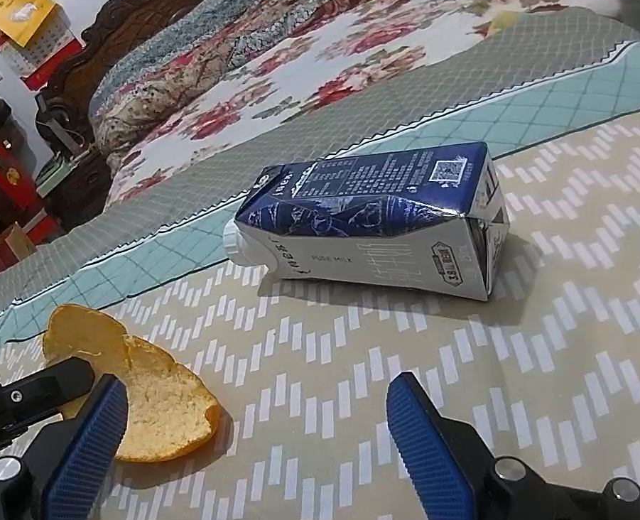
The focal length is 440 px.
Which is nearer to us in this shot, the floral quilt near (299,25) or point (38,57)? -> The floral quilt near (299,25)
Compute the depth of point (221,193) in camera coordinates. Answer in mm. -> 376 mm
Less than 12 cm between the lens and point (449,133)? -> No
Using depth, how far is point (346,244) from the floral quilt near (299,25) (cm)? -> 136.1 cm
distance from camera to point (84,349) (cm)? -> 18.0 cm
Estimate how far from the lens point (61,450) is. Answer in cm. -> 7.2 cm
